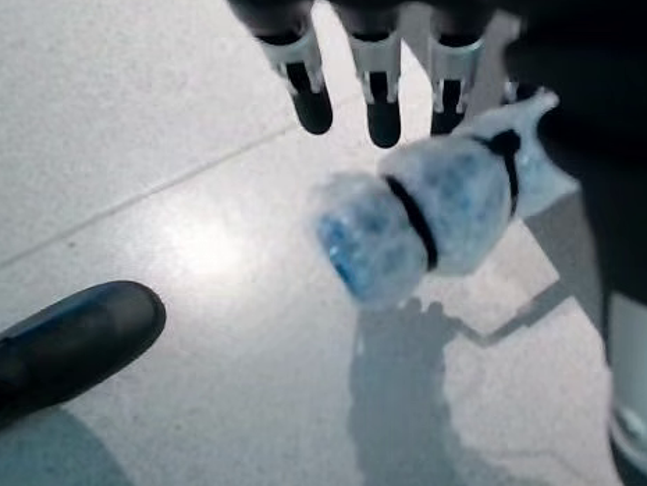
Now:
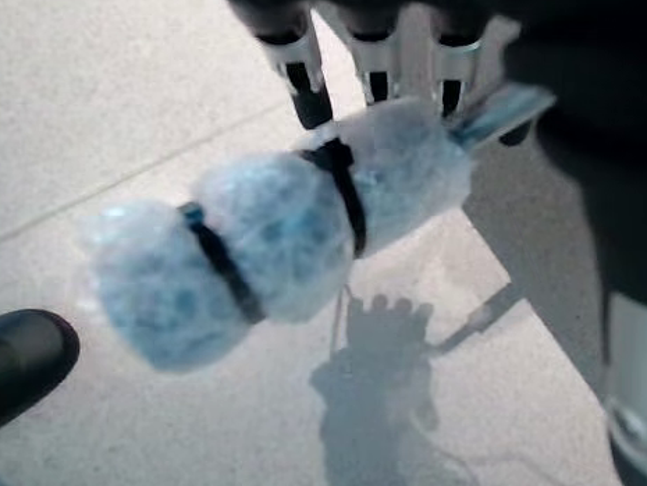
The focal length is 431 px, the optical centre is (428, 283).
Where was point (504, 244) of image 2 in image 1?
[554, 241]
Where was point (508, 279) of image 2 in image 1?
[557, 276]
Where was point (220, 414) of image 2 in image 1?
[287, 386]
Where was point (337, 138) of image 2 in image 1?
moved
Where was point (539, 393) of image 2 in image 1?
[583, 387]
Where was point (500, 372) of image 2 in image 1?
[546, 365]
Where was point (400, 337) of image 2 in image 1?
[451, 325]
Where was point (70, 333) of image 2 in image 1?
[158, 304]
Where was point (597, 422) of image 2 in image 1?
hidden
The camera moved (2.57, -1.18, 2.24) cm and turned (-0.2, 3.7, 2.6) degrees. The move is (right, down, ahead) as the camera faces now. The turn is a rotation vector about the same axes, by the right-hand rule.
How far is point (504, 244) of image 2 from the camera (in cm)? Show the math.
Match in image 1: (554, 241)
Lens distortion: small
Corrected for the turn = (554, 241) rotated by (0.2, -3.7, -2.6) degrees = (522, 235)
Parallax in x = 522 − 504 = 18 px
Pixels from centre = 522 − 428 = 94 px
Depth = (focal length × move right − pixels from centre × move ahead) ÷ parallax = (431 × 2.57 − 94 × 2.24) ÷ 18 = (1107.67 − 210.56) ÷ 18 = 897.11 ÷ 18 = 49.8 cm
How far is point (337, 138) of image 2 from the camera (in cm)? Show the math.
Match in image 1: it moved, so can't triangulate
Estimated depth ≈ 9.7 cm
